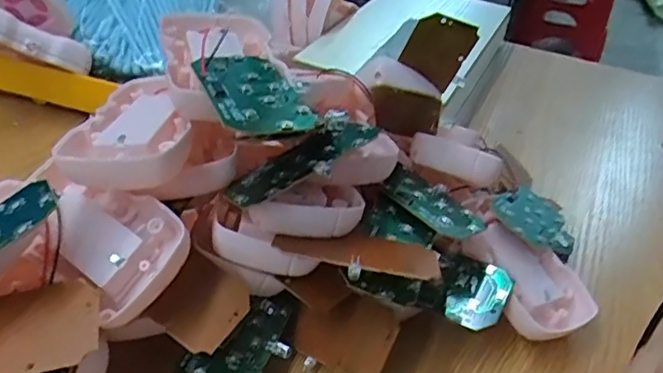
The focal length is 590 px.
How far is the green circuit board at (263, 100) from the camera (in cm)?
25.1
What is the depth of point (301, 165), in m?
0.27
